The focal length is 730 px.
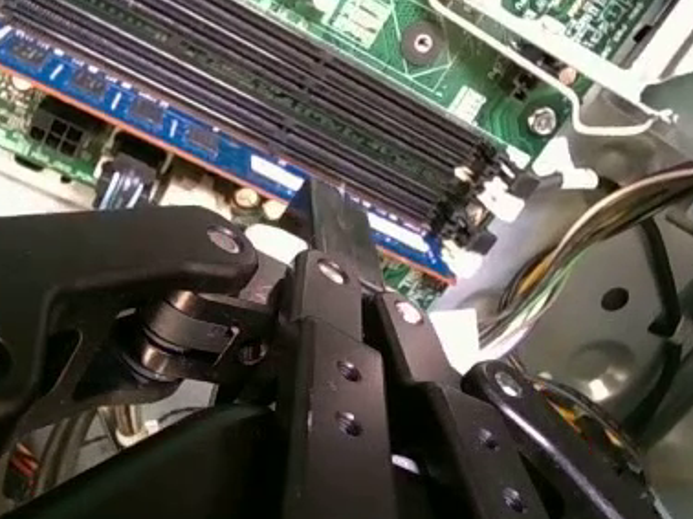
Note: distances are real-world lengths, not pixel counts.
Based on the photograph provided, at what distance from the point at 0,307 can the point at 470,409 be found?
62mm

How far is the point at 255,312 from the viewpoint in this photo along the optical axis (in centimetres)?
11.1

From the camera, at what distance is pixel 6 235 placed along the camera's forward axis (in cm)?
8.3

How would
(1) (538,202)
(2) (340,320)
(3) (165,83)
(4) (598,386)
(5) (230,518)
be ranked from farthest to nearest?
(4) (598,386), (1) (538,202), (3) (165,83), (2) (340,320), (5) (230,518)

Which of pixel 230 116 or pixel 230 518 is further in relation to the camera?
pixel 230 116

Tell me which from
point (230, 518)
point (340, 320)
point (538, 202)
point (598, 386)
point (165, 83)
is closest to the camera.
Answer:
point (230, 518)

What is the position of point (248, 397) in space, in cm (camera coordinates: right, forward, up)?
(-1.5, 10.7, -2.0)

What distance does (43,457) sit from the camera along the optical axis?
20.4cm

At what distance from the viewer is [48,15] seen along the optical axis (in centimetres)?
17.5

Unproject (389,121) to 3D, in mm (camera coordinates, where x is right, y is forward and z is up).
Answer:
(12, 202, 38)

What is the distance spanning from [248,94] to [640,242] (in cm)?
14.5

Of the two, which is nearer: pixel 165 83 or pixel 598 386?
pixel 165 83

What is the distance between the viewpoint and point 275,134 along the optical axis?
0.198 m

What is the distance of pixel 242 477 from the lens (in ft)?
0.256

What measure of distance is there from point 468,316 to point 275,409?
12.9cm

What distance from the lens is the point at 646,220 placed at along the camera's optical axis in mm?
243

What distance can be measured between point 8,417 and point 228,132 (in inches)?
5.45

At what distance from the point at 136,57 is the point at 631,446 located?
19.1 centimetres

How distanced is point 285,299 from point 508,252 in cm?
14.8

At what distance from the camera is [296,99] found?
0.199m

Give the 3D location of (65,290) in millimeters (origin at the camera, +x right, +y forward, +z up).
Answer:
(-33, 82, -4)

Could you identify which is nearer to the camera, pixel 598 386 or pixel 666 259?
pixel 666 259

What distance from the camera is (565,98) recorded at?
0.212m
